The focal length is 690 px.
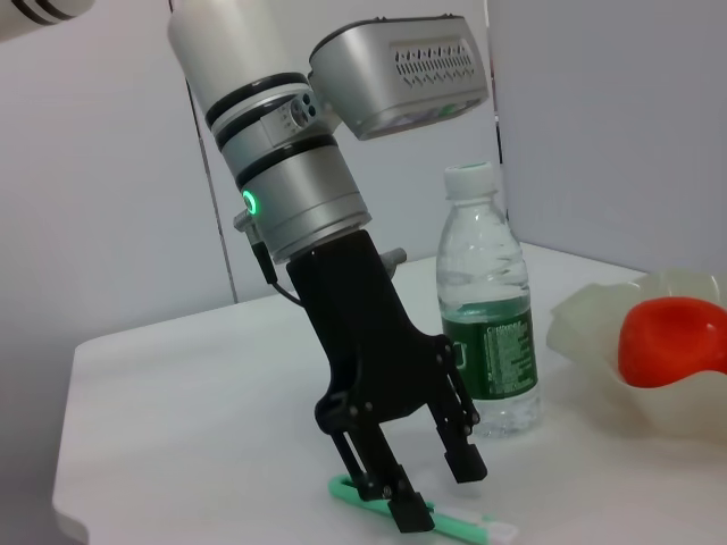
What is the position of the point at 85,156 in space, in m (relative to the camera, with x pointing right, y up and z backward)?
(-0.328, 0.136, -0.797)

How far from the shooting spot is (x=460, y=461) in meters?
0.376

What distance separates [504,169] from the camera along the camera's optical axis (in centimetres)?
96.3

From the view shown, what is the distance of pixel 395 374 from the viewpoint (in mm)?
335

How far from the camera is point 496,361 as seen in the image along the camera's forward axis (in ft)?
1.444

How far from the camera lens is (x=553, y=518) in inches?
14.47

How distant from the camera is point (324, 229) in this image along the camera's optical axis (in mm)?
330

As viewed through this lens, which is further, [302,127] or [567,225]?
[567,225]

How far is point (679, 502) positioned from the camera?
36.5 cm

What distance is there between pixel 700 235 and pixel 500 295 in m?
0.330

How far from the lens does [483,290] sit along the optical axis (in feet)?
1.419

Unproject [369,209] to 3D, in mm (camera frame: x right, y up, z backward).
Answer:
(-2, 88, -926)

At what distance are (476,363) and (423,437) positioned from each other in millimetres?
69

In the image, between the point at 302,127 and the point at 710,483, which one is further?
the point at 710,483

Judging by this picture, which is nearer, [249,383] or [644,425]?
[644,425]

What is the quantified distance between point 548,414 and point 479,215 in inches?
5.97

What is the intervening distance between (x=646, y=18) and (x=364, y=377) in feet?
1.675

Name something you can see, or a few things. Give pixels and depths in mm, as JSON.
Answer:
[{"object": "orange", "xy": [676, 342], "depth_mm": 440}, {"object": "art knife", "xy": [454, 526], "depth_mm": 358}, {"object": "bottle", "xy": [489, 329], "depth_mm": 435}]
